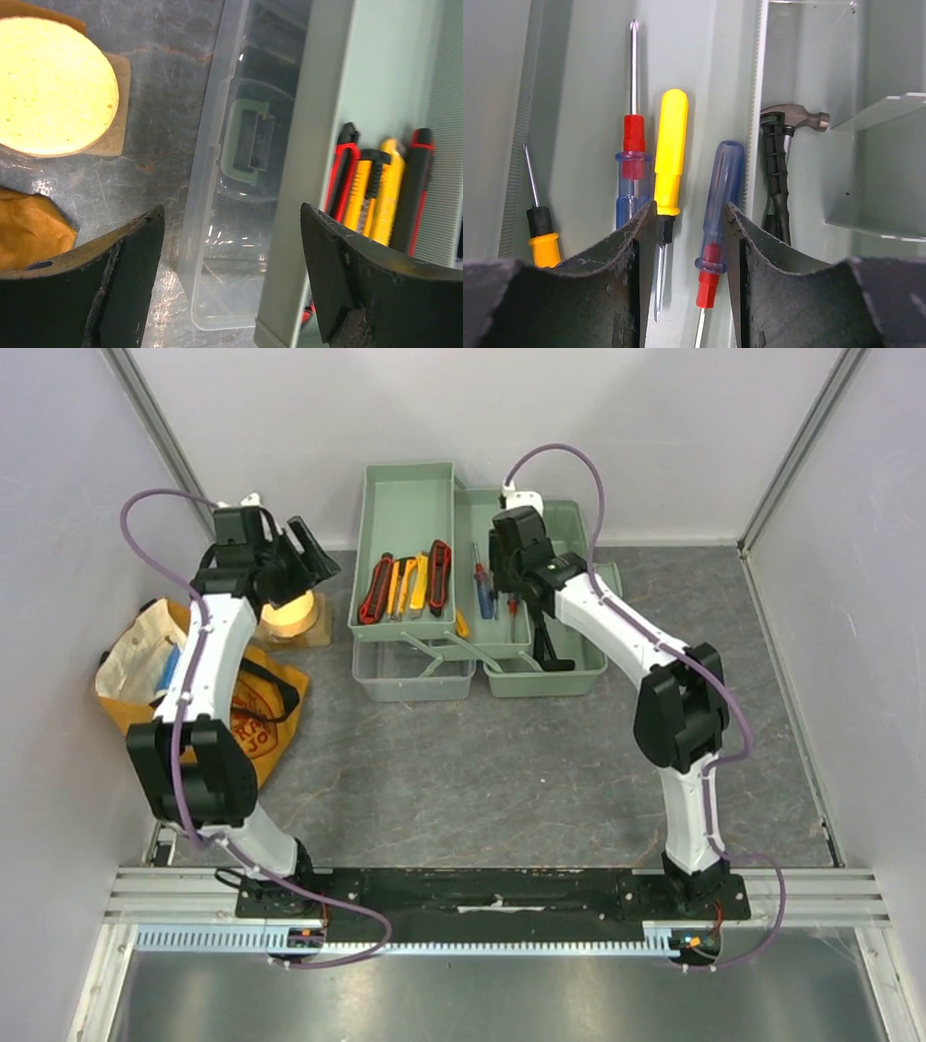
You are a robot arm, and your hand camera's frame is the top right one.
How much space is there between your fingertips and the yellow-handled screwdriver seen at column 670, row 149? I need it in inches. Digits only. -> 1.8
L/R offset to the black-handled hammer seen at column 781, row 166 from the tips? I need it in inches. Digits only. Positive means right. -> +3.7
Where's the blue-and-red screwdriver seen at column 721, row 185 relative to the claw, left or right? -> right
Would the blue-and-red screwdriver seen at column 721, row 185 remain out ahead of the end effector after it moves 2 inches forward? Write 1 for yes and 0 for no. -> 0
